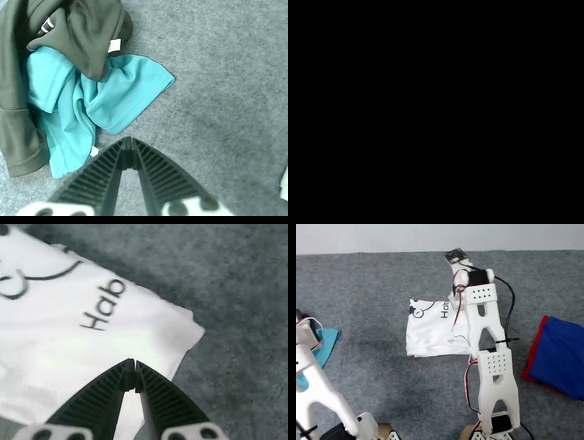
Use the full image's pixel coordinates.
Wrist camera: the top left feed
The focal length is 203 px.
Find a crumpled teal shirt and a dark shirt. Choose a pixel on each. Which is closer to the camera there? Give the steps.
Crumpled teal shirt: at (108, 101), depth ≈ 23.9 cm
Dark shirt: at (68, 31), depth ≈ 20.5 cm
Depths: 20.5 < 23.9
Closer to the camera: dark shirt
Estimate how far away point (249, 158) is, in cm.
25.7
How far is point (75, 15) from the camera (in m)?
0.212
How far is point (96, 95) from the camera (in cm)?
23.2
